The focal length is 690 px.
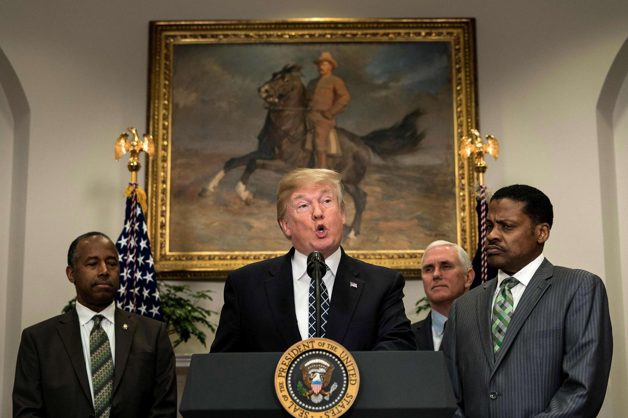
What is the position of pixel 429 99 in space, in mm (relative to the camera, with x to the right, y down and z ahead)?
(1170, -1104, 6926)

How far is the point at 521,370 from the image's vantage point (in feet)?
9.64

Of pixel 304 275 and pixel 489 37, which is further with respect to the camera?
pixel 489 37

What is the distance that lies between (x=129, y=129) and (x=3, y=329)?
2.30 m

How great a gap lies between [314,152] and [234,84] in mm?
1097

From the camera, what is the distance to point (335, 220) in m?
2.82

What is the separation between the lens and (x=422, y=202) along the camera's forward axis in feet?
22.1

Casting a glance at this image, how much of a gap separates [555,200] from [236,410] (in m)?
5.35

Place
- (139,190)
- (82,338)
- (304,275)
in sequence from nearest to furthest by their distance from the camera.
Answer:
1. (304,275)
2. (82,338)
3. (139,190)

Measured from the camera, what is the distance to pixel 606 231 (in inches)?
257

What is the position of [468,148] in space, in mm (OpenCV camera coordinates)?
(1396, -543, 6191)

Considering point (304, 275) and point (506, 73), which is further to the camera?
point (506, 73)

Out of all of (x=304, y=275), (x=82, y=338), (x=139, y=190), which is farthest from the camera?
(x=139, y=190)

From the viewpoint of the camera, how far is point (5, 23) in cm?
679

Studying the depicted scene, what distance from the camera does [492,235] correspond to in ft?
10.6

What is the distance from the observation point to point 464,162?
6730mm

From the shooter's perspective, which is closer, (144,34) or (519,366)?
(519,366)

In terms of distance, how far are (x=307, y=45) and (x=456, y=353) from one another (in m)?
4.49

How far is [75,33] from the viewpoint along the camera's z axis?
693 centimetres

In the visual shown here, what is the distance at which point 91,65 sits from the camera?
6922mm

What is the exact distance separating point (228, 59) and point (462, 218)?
2840mm

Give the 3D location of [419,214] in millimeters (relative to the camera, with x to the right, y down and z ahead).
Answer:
(1028, 53, 6699)

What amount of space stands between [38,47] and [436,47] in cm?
399
